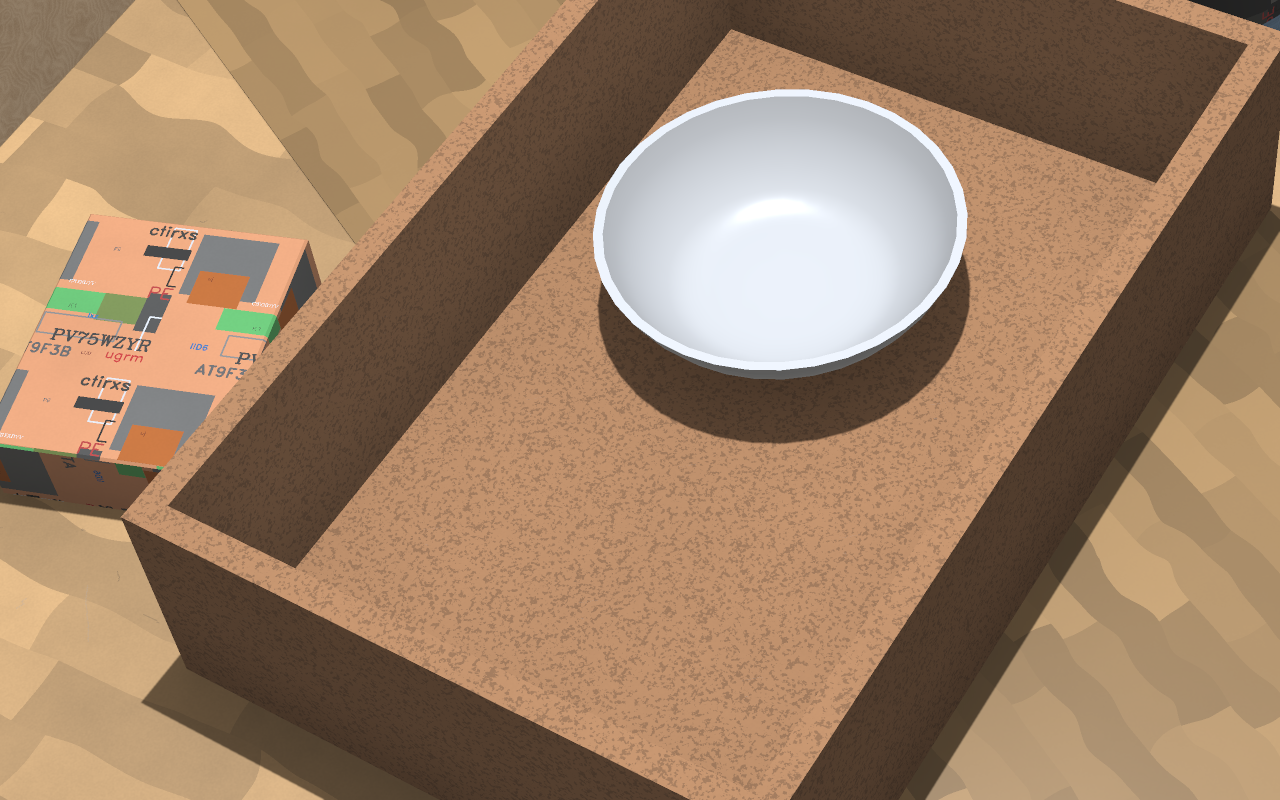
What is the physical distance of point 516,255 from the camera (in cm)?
85.3

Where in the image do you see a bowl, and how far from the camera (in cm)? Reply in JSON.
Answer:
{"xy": [780, 232], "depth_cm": 86.2}

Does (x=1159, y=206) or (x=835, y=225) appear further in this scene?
(x=835, y=225)

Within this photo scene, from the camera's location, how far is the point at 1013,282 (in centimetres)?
84.5

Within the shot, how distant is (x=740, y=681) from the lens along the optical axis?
0.77 meters

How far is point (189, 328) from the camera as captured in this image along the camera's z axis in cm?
83.9

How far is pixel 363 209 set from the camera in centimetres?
89.7

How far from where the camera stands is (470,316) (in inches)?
33.16

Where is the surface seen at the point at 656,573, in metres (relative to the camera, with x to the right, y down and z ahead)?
(0.005, 0.050, 0.792)

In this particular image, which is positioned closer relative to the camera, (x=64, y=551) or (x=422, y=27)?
(x=64, y=551)

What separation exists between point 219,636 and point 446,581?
73 mm

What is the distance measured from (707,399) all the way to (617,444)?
31 mm

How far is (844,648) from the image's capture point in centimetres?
77.0

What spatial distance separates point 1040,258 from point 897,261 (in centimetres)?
4.5

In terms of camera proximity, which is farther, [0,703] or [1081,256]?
[1081,256]

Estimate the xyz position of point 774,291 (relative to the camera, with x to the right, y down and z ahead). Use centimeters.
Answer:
(4.1, -3.3, 84.8)

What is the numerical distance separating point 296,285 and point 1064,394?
9.90 inches

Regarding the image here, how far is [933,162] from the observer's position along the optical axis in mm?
839
